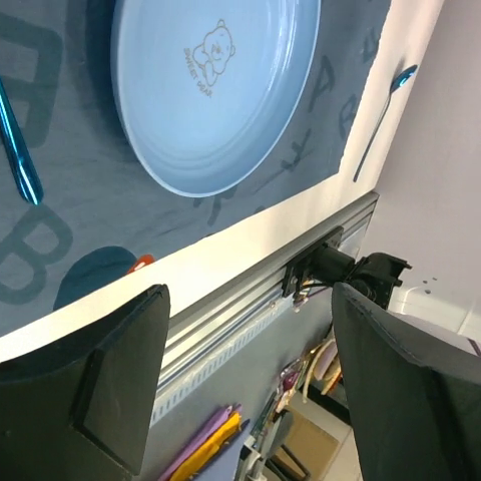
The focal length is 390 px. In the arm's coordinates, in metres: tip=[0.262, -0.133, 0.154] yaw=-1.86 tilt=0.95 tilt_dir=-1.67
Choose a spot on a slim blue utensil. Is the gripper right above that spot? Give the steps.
Slim blue utensil: pixel (26, 177)
Going straight down, the gripper lands at: (45, 178)
Error right in the image ~ -0.010 m
Error up in the image ~ 0.006 m
Image right, in the arm's axes = (cos(yaw), sin(yaw)) = (cos(-1.86), sin(-1.86)) = (-0.285, -0.958)
Image up, in the arm's axes = (-sin(yaw), cos(yaw)) = (0.958, -0.285)
Move = error right * image right + error up * image up = -0.010 * (-0.285, -0.958) + 0.006 * (0.958, -0.285) = (0.009, 0.008) m
New position = tip + move = (0.262, -0.133) + (0.009, 0.008) = (0.271, -0.125) m
Length of the move = sqrt(0.009**2 + 0.008**2) = 0.012 m
Lined up (within 0.02 m)? 0.012 < 0.02, so yes
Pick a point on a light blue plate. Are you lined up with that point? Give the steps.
Light blue plate: pixel (211, 72)
Going straight down, the gripper lands at: (45, 178)
Error right in the image ~ 0.137 m
Error up in the image ~ 0.021 m
Image right, in the arm's axes = (cos(yaw), sin(yaw)) = (cos(-1.86), sin(-1.86)) = (-0.285, -0.958)
Image up, in the arm's axes = (-sin(yaw), cos(yaw)) = (0.958, -0.285)
Move = error right * image right + error up * image up = 0.137 * (-0.285, -0.958) + 0.021 * (0.958, -0.285) = (-0.019, -0.137) m
New position = tip + move = (0.262, -0.133) + (-0.019, -0.137) = (0.243, -0.270) m
Length of the move = sqrt((-0.019)**2 + (-0.137)**2) = 0.138 m
Lined up (within 0.02 m)? 0.138 >= 0.02, so no
